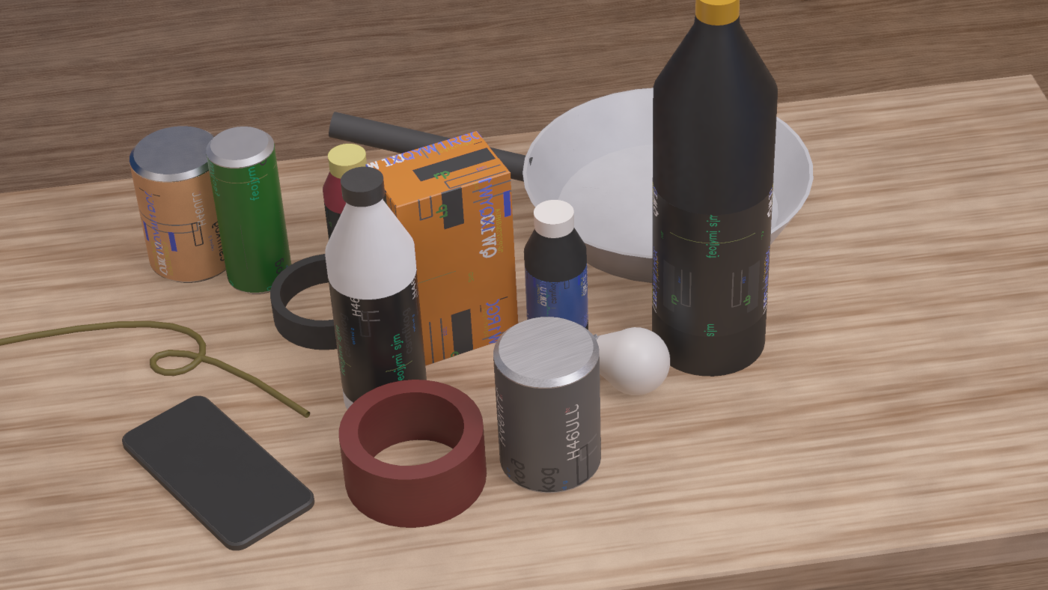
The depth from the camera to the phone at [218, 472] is 1.46 metres.
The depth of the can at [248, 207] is 1.57 metres.
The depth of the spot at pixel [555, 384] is 1.38 metres.
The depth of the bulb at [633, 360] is 1.49 metres.
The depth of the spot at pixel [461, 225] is 1.49 metres.
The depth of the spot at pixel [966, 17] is 3.07 metres.
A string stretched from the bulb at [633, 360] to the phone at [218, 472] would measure 0.31 metres.
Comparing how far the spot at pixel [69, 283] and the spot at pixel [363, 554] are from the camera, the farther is the spot at pixel [69, 283].
